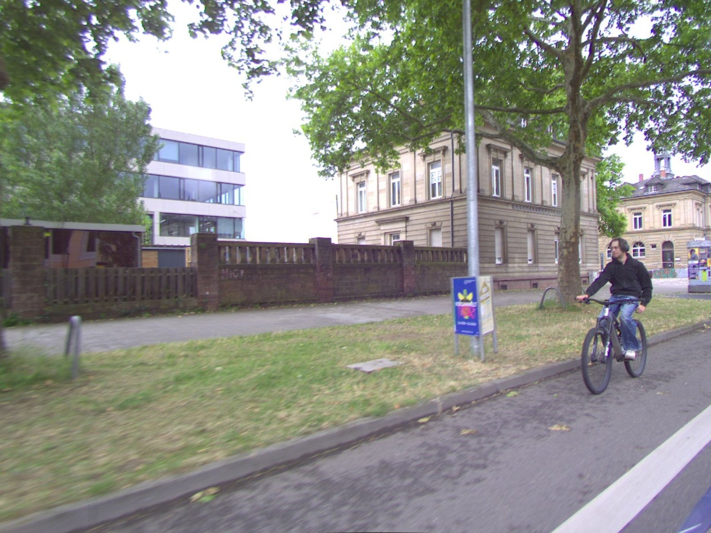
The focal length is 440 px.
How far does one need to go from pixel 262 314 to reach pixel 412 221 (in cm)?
1549

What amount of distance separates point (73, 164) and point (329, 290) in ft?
48.3

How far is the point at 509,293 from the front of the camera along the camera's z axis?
72.8ft

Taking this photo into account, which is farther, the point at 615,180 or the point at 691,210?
the point at 691,210

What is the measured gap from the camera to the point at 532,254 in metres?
28.0

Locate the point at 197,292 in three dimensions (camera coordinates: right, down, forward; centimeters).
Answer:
(-517, 82, 1485)

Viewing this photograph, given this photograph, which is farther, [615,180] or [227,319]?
[615,180]

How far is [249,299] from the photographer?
630 inches

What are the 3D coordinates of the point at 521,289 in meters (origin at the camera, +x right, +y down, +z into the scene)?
(9.87, 1.34, 25.73)

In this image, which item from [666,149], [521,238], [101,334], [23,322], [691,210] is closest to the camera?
[101,334]

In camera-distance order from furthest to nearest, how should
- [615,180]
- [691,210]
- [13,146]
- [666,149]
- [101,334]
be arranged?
[691,210] → [615,180] → [13,146] → [666,149] → [101,334]

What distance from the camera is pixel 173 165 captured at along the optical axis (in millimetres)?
47598

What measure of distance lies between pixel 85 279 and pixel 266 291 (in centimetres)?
561

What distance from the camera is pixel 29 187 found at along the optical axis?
20087 millimetres

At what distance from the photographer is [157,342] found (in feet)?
30.2

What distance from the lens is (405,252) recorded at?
67.6ft

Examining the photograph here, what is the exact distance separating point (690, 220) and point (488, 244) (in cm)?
4188

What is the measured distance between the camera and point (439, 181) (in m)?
26.5

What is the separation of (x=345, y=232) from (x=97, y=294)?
70.2 ft

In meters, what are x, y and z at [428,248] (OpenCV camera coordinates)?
(3.66, -0.90, 21.85)

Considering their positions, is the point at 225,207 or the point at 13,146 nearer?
the point at 13,146

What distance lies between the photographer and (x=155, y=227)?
152 ft

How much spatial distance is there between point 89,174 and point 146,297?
1199 centimetres
